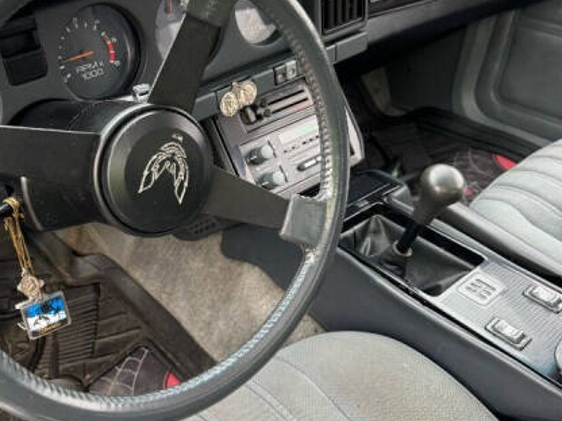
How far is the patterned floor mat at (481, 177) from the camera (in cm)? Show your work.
Opposite edges: (463, 201), (513, 160)
Real size ≈ 22.6 cm
Size in pixels = √((513 − 463)² + (201 − 160)²) = 65 px
Focal length ≈ 710 px
Distance from the camera = focal length × real size ÷ size in pixels = 710 × 22.6 ÷ 65 = 246.9 cm
